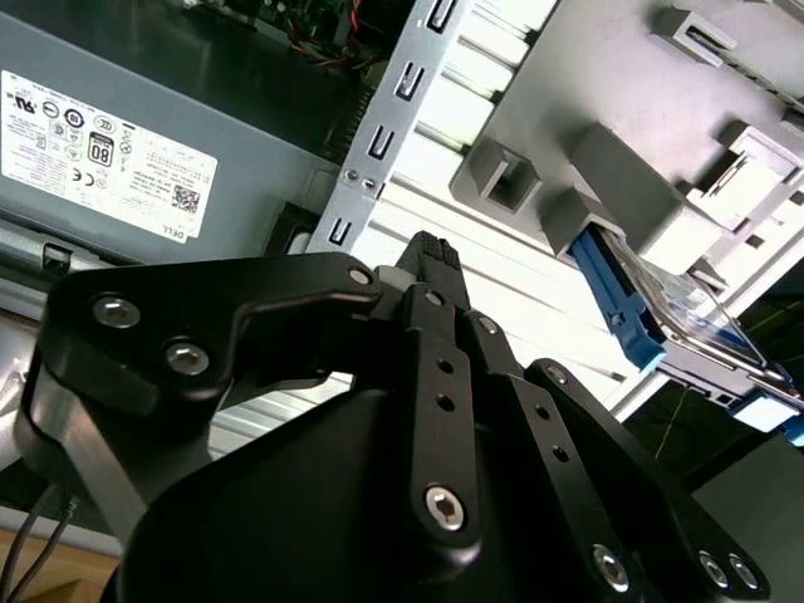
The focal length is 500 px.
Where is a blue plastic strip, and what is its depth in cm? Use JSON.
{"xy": [621, 308], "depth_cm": 26.5}
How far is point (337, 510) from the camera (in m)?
0.066
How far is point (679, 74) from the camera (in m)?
0.308
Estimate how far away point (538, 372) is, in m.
0.119
